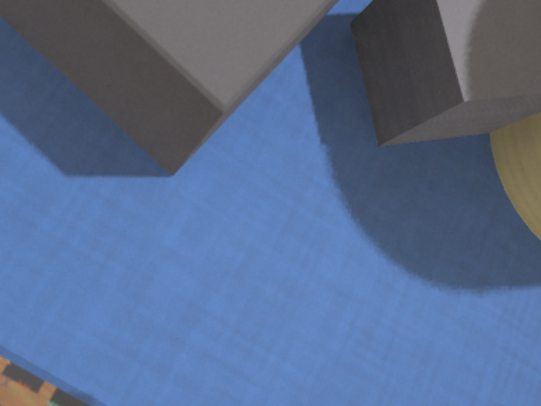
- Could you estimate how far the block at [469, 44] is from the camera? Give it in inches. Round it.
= 5
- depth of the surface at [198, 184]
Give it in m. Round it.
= 0.14
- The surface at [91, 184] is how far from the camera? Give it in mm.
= 135
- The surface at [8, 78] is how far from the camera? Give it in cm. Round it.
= 13
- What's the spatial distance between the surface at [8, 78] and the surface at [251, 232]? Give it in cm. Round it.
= 7
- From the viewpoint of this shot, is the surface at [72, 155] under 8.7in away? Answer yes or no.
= yes
